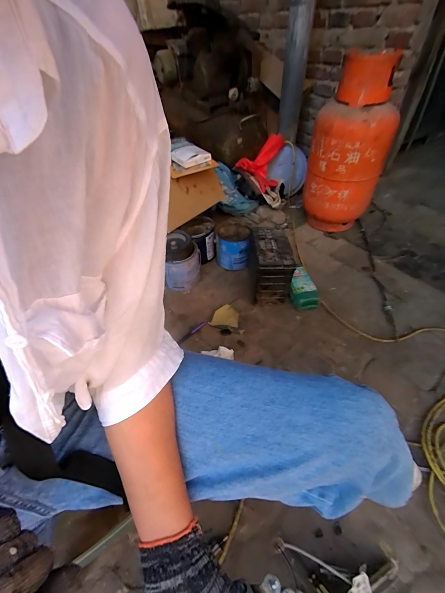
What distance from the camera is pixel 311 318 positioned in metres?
1.020

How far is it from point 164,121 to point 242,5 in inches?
86.01

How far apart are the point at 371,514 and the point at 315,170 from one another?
1194 mm

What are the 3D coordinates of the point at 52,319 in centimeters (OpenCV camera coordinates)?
(-10.2, 1.4, 16.4)

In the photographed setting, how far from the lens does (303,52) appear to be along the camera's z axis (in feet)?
4.213

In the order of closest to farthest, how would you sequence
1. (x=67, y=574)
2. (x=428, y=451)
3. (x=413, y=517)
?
(x=67, y=574)
(x=413, y=517)
(x=428, y=451)

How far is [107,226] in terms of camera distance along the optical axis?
200 mm

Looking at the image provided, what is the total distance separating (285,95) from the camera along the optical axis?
1.409 meters

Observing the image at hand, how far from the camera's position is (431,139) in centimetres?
185.3

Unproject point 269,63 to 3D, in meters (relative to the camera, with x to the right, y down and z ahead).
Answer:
(0.278, -1.394, 1.630)

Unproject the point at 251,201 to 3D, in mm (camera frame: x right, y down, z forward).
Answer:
(156, -508, 1461)

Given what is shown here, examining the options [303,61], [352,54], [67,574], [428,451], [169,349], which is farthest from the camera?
[303,61]

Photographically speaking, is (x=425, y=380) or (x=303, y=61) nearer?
(x=425, y=380)

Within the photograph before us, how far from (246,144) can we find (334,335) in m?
1.131

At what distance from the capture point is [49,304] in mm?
175

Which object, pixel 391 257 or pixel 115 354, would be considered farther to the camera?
pixel 391 257

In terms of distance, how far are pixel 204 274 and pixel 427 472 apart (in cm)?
88.6

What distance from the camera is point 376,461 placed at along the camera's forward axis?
0.278 meters

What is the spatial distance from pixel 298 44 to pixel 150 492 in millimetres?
1748

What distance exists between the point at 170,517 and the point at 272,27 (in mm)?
2213

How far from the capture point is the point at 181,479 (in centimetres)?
30.8

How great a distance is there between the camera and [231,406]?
0.315m

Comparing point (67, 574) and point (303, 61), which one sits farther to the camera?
point (303, 61)
